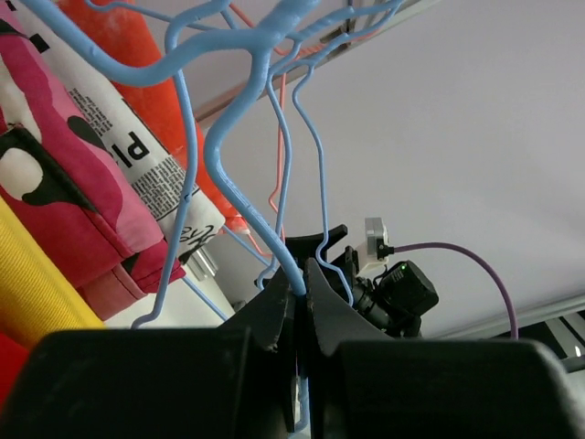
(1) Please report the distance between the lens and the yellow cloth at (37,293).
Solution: Somewhere near 164 mm.
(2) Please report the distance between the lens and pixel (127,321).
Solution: Somewhere near 516 mm.
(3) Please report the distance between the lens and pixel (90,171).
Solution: Somewhere near 220 mm.
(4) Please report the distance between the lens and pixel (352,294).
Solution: Somewhere near 461 mm.
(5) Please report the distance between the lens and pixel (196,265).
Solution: Somewhere near 791 mm.
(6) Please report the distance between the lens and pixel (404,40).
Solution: Somewhere near 620 mm.
